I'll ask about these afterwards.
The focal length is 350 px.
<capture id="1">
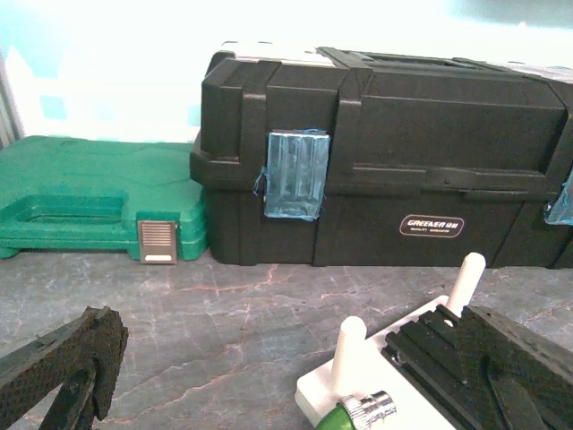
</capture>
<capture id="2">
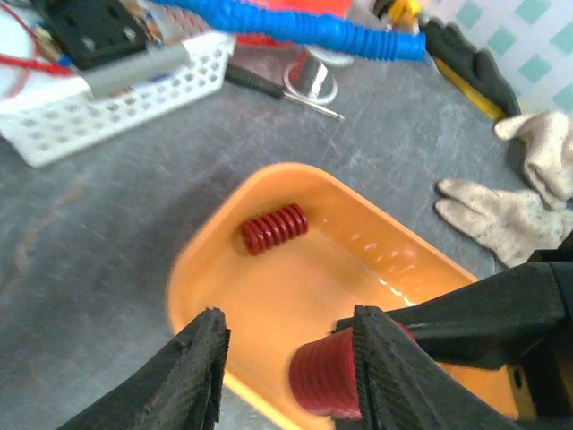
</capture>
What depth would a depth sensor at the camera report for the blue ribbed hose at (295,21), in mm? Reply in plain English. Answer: Seen from the camera, the blue ribbed hose at (295,21) lies at a depth of 298 mm.
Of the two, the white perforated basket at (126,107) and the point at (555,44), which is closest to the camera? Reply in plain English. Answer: Between the white perforated basket at (126,107) and the point at (555,44), the one that comes first in depth is the white perforated basket at (126,107).
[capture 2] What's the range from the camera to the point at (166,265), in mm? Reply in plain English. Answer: The point at (166,265) is at a depth of 281 mm.
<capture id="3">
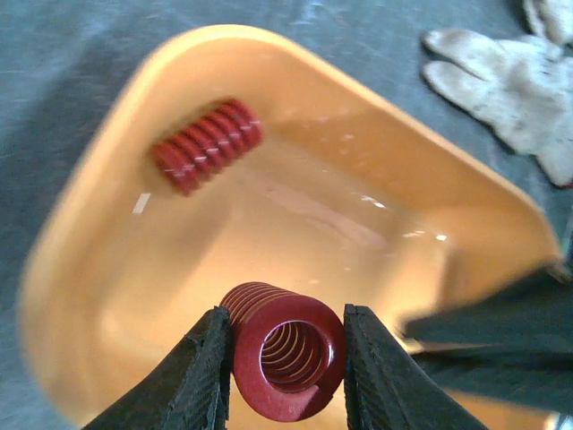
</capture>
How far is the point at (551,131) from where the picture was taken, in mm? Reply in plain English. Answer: The distance from the camera to the point at (551,131) is 289 mm.
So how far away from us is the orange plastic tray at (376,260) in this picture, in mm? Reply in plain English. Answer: The scene depth at the orange plastic tray at (376,260) is 226 mm.
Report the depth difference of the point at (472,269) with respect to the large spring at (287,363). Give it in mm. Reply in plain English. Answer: Relative to the camera, the point at (472,269) is deeper than the large spring at (287,363) by 143 mm.
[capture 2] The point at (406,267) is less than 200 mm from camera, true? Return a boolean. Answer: False
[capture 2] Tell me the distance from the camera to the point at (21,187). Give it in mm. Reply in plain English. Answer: Seen from the camera, the point at (21,187) lies at a depth of 278 mm.
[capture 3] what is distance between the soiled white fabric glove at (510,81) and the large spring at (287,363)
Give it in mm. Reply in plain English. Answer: A string stretched from the soiled white fabric glove at (510,81) to the large spring at (287,363) would measure 300 mm.
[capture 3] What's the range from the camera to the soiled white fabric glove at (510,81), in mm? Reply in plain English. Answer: Seen from the camera, the soiled white fabric glove at (510,81) lies at a depth of 283 mm.
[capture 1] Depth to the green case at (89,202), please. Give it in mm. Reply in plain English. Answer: The green case at (89,202) appears at a camera distance of 331 mm.
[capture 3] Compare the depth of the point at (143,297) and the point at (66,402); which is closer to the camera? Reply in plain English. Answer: The nearer to the camera, of the point at (143,297) and the point at (66,402), is the point at (66,402).
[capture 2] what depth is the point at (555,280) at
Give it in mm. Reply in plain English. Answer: Measured from the camera, the point at (555,280) is 113 mm away.
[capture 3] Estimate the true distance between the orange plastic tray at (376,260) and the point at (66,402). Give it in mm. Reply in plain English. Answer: The real-world distance between the orange plastic tray at (376,260) and the point at (66,402) is approximately 175 mm.
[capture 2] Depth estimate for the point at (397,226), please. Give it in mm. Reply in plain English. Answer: In camera coordinates, the point at (397,226) has a depth of 279 mm.
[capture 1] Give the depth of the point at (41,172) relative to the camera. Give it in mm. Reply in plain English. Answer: The scene depth at the point at (41,172) is 364 mm.
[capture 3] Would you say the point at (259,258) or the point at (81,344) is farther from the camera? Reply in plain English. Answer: Comparing the point at (259,258) with the point at (81,344), the object at greater depth is the point at (259,258).
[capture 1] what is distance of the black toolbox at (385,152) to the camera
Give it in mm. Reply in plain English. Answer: The range from the camera to the black toolbox at (385,152) is 289 mm.
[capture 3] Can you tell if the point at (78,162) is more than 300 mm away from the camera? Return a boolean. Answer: False
